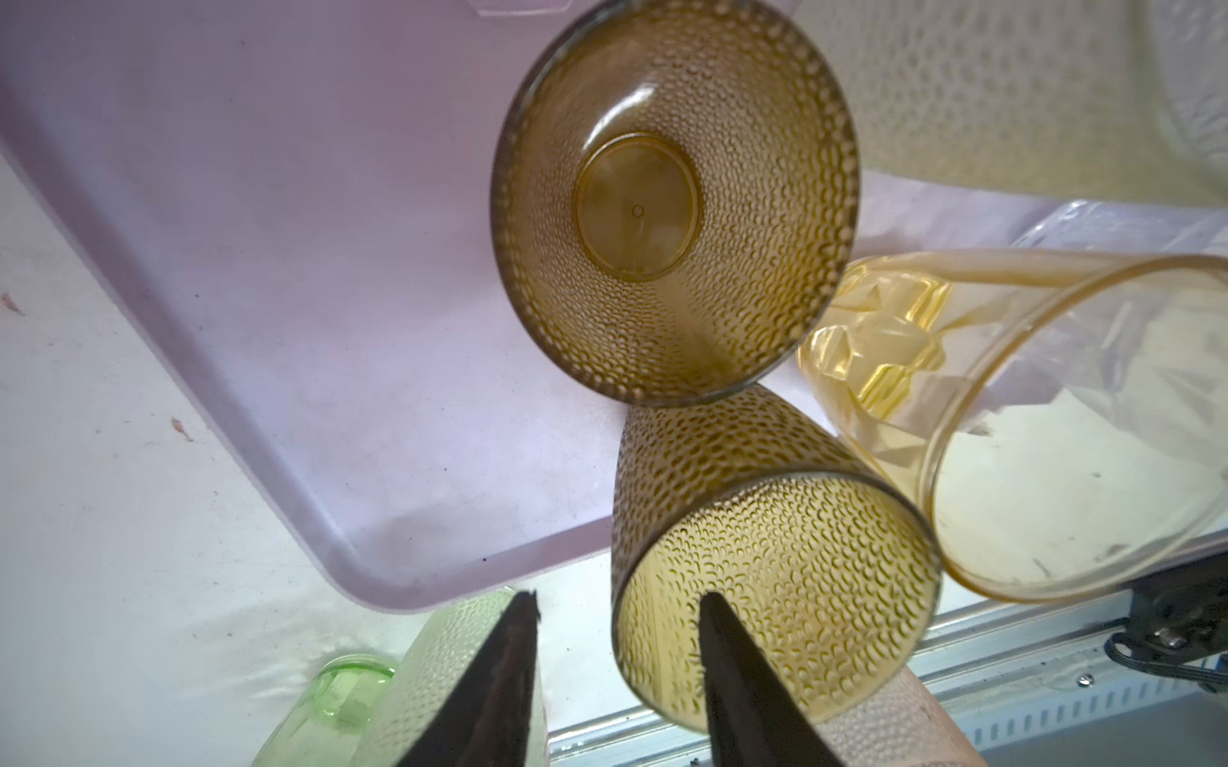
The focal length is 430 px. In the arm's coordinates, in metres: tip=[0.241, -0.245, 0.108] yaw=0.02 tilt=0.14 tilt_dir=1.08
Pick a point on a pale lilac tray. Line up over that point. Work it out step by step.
Pale lilac tray: pixel (279, 278)
Where the gripper would land: (612, 621)
Gap right in the image ≈ -0.114 m
Gap up in the image ≈ 0.058 m
Image right, in the arm's axes = (cos(yaw), sin(yaw)) = (cos(0.02), sin(0.02)) = (1.000, 0.020)
Image up, in the arm's axes = (-sin(yaw), cos(yaw)) = (-0.020, 1.000)
Move = gap right · image right + gap up · image up = -0.114 · (1.000, 0.020) + 0.058 · (-0.020, 1.000) = (-0.115, 0.056) m
Target = tip + move = (0.241, -0.245) + (-0.115, 0.056) = (0.126, -0.189) m
Distance to move = √((-0.115)² + 0.056²) = 0.128 m
Lined up already (within 0.02 m)? 0.128 ≥ 0.02, so no
